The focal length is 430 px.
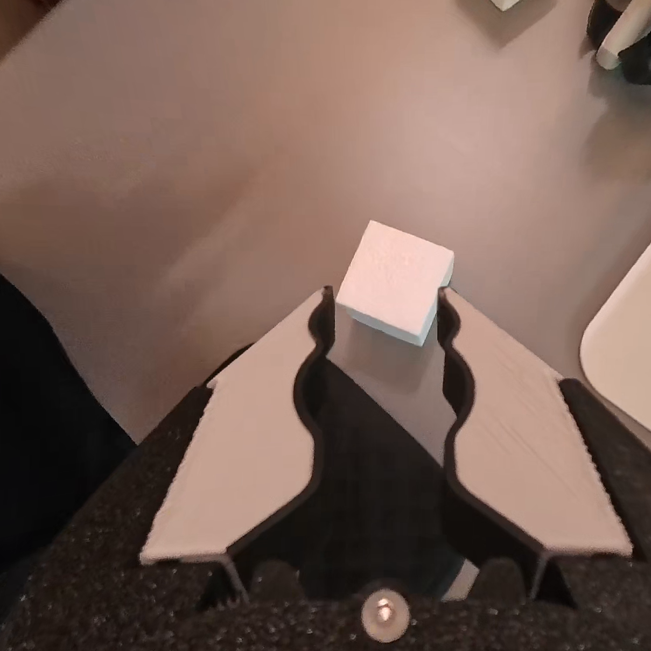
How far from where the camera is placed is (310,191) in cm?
30.0

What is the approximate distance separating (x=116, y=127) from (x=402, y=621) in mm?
379

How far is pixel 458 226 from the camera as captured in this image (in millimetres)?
270

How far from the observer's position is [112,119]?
0.348 m

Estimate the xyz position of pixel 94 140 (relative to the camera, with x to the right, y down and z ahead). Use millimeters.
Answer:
(-163, -133, 349)

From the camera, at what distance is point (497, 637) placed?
0.151 feet

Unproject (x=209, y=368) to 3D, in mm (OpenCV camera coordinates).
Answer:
(-72, 29, 296)

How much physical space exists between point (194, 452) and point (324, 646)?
0.042m

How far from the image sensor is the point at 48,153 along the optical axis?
35.7 centimetres

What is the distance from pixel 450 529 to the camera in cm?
7.4

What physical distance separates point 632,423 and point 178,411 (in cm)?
25.0

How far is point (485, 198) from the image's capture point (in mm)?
268

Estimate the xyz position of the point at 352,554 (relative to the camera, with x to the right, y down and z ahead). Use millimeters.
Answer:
(17, 126, 235)

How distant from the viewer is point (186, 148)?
329 millimetres

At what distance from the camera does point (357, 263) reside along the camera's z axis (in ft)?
0.760
